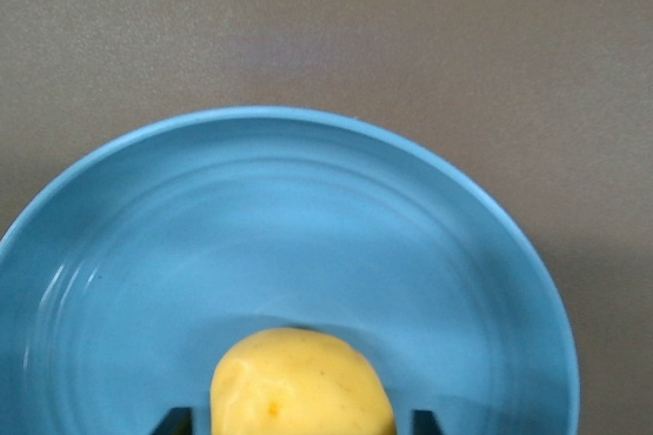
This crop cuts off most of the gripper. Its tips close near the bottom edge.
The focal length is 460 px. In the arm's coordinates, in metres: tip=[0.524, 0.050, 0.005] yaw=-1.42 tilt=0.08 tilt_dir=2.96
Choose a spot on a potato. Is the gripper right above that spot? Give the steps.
Potato: pixel (302, 430)
Spot straight below the gripper: (305, 427)
Offset right in the picture ≈ 0.002 m
Offset up in the picture ≈ 0.019 m
Picture right, in the arm's axes = (cos(yaw), sin(yaw)) = (cos(-1.42), sin(-1.42)) = (0.150, -0.989)
Picture up, in the arm's axes = (-sin(yaw), cos(yaw)) = (0.989, 0.150)
Move = offset right · picture right + offset up · picture up = 0.002 · (0.150, -0.989) + 0.019 · (0.989, 0.150) = (0.019, 0.001) m
New position = tip + move = (0.524, 0.050) + (0.019, 0.001) = (0.543, 0.051) m
Distance to move = √(0.019² + 0.001²) = 0.019 m
Lined up (within 0.02 m)? 0.019 < 0.02, so yes
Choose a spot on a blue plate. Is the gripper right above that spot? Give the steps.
Blue plate: pixel (275, 225)
Spot straight below the gripper: (305, 427)
Offset right in the picture ≈ -0.009 m
Offset up in the picture ≈ 0.072 m
Picture right, in the arm's axes = (cos(yaw), sin(yaw)) = (cos(-1.42), sin(-1.42)) = (0.150, -0.989)
Picture up, in the arm's axes = (-sin(yaw), cos(yaw)) = (0.989, 0.150)
Move = offset right · picture right + offset up · picture up = -0.009 · (0.150, -0.989) + 0.072 · (0.989, 0.150) = (0.070, 0.020) m
New position = tip + move = (0.524, 0.050) + (0.070, 0.020) = (0.594, 0.070) m
Distance to move = √(0.070² + 0.020²) = 0.073 m
Lined up (within 0.02 m)? 0.073 ≥ 0.02, so no
